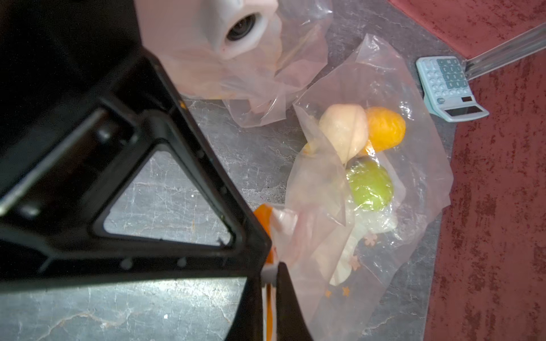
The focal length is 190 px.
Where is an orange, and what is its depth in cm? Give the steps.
Pixel: (386, 128)
Edge pixels: (385, 108), (387, 148)
Size in the image = √((387 - 385)² + (148 - 108)²) = 40 px
Physical size ≈ 6.1 cm
Depth = focal length × physical size / size in the image = 190 × 6.1 / 40 = 29.0 cm
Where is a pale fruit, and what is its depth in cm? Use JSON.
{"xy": [344, 132], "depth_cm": 27.5}
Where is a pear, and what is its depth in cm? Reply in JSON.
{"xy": [370, 189], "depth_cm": 29.8}
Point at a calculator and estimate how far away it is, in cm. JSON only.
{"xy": [448, 88], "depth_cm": 40.7}
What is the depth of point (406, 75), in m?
0.398
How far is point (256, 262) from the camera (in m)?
0.083
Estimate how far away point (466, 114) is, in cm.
38.6
